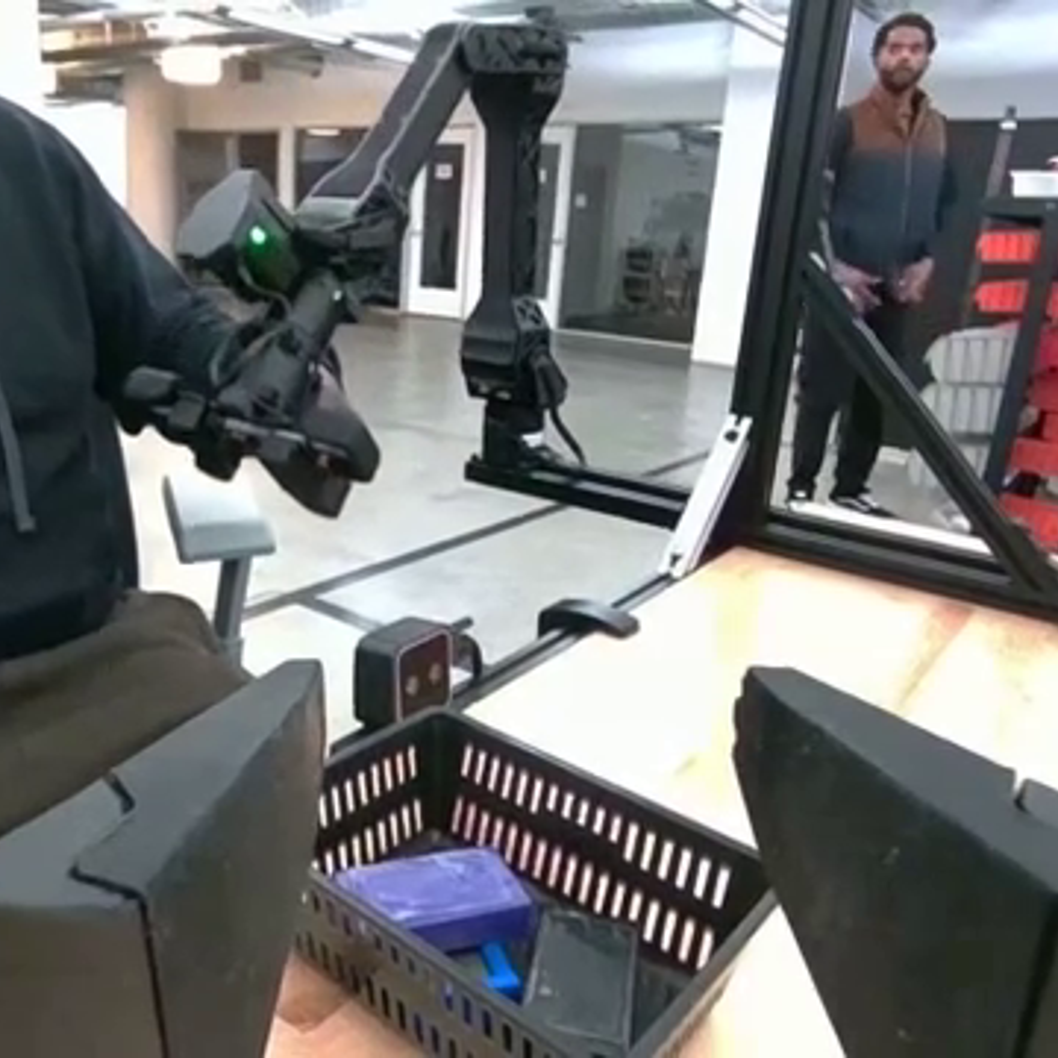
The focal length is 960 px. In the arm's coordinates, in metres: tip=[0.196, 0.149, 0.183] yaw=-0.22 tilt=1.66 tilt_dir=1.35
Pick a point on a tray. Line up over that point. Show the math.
Tray: at (433, 789)
Going straight down, the gripper lands: below the picture
Offset right in the picture ≈ -0.001 m
Offset up in the picture ≈ 0.246 m
Picture right, in the arm's axes = (cos(yaw), sin(yaw)) = (cos(-0.22), sin(-0.22)) = (0.976, -0.218)
Picture up, in the arm's axes = (-sin(yaw), cos(yaw)) = (0.218, 0.976)
Move = offset right × picture right + offset up × picture up = -0.001 × (0.976, -0.218) + 0.246 × (0.218, 0.976) = (0.053, 0.240) m
Target = tip + move = (0.196, 0.149) + (0.053, 0.240) = (0.249, 0.389) m
Length of the move = √(0.053² + 0.240²) = 0.246 m
Already lined up (within 0.02 m)? 0.246 ≥ 0.02, so no
